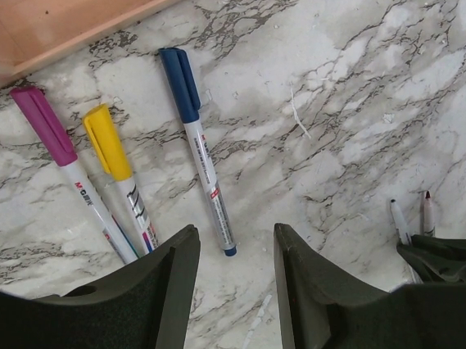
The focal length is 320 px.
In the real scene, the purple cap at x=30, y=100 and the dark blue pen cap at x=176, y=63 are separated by 0.07 m, point to point.
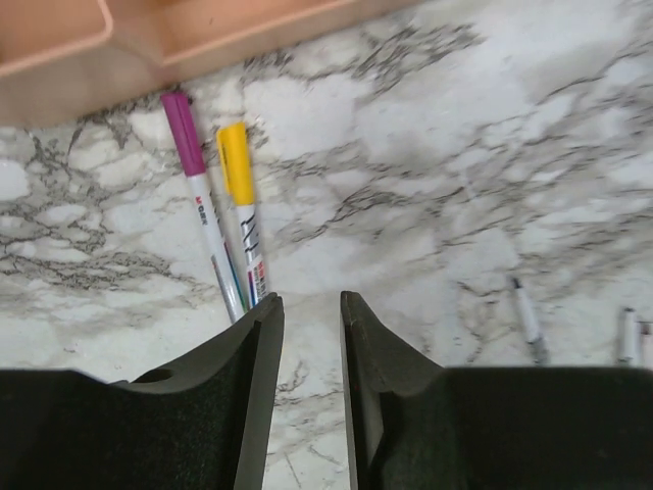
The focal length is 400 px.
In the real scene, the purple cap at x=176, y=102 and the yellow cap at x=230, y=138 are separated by 0.03 m, point to point.
